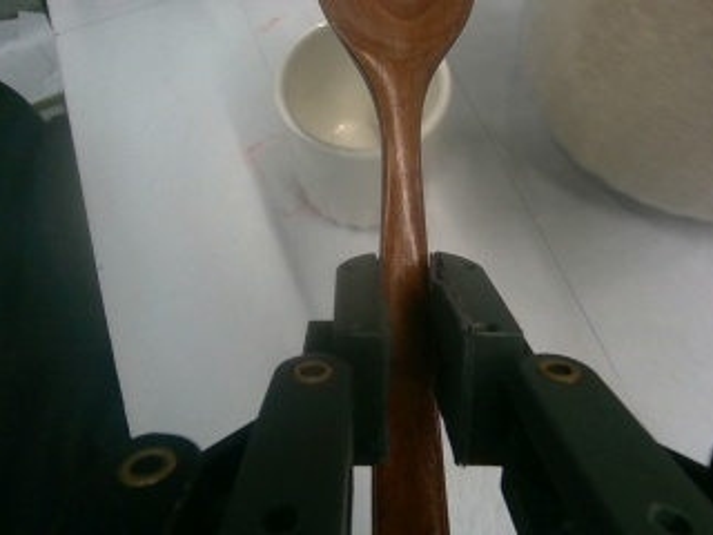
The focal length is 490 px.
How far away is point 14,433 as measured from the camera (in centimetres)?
27.2

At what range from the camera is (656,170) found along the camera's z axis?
18.0 cm

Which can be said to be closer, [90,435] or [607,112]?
[607,112]

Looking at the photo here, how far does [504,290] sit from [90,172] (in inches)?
8.23

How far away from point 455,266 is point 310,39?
0.406 ft

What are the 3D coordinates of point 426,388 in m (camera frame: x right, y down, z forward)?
(0.013, 0.023, 0.090)

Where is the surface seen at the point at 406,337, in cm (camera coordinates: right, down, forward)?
(1.0, 1.4, 9.3)

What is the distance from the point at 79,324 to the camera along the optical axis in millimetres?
300

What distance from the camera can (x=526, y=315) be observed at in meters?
0.211

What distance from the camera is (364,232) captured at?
0.743 feet

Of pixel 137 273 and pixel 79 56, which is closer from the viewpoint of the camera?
pixel 137 273

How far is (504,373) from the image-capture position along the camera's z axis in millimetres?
73

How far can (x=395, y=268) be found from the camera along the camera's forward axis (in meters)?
0.097

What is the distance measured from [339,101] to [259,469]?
18.7 cm

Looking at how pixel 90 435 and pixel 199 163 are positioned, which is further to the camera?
pixel 90 435

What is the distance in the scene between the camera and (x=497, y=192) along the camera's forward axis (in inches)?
9.04

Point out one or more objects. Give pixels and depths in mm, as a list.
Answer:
- small white cup [344,110]: 221 mm
- brown wooden spoon [399,168]: 103 mm

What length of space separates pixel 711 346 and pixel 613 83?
4.79 inches
